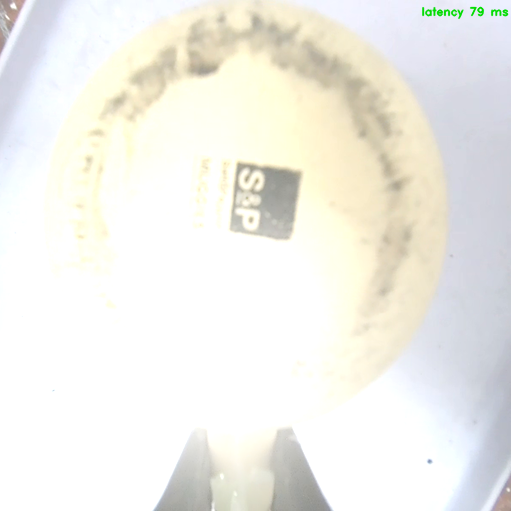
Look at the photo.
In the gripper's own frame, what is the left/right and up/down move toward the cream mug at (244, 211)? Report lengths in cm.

0.2 cm right and 7.2 cm up should do it.

